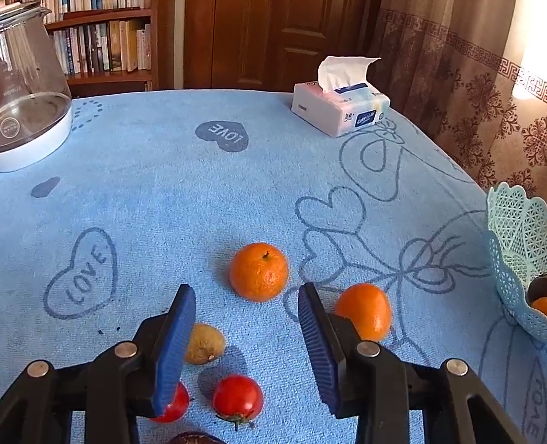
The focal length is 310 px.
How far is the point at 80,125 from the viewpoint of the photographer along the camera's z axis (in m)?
0.336

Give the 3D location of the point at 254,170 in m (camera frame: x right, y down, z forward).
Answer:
(-0.019, -0.052, 0.310)

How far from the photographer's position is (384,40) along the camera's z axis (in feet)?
3.014

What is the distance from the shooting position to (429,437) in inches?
2.22

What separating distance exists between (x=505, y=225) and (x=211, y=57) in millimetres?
1266

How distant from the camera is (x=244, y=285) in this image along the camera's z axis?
0.193 metres

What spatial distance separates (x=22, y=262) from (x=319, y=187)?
28.4cm

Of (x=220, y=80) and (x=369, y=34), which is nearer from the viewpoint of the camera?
(x=369, y=34)

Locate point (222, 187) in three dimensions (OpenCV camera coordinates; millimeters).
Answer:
(-48, -33, 284)

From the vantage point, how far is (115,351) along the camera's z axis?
0.070 meters

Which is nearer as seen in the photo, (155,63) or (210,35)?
(155,63)

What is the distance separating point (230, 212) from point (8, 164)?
0.881ft

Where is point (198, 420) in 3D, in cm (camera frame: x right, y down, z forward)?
(-3.9, 11.3, 14.2)

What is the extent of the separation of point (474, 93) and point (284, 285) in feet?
3.207

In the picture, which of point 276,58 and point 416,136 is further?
point 276,58

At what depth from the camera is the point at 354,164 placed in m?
0.347

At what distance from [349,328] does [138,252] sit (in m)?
0.179

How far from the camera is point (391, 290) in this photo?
0.745ft

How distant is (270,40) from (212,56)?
0.264 metres

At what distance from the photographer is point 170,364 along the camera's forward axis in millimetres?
76

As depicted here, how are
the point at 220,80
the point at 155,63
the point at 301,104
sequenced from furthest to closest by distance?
the point at 220,80 → the point at 155,63 → the point at 301,104

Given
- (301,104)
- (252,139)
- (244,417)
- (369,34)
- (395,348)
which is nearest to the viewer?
(244,417)

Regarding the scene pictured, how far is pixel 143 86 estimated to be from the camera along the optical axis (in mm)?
1069
